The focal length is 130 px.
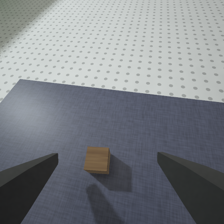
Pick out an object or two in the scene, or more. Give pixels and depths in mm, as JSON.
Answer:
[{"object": "cube", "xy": [97, 160], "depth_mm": 124}]

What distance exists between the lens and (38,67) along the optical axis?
0.246 m

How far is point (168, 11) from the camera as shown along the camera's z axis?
0.339m

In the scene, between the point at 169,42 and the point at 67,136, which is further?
the point at 169,42

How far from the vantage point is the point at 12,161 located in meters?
0.152

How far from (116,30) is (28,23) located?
251mm

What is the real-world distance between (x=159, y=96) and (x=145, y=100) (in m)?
0.022

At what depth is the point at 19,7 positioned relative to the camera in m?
0.425

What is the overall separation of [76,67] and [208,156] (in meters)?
0.238

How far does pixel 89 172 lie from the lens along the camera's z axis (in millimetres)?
138

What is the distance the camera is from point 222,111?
0.555 feet

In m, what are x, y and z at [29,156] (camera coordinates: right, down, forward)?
(-0.099, 0.053, 0.153)

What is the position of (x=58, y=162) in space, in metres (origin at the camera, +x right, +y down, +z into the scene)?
(-0.061, 0.058, 0.147)

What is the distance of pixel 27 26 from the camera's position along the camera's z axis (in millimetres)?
343

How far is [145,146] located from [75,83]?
0.492ft

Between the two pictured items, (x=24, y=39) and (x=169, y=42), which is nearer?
(x=169, y=42)

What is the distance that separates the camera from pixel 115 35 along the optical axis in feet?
0.953

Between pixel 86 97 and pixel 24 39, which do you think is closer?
pixel 86 97
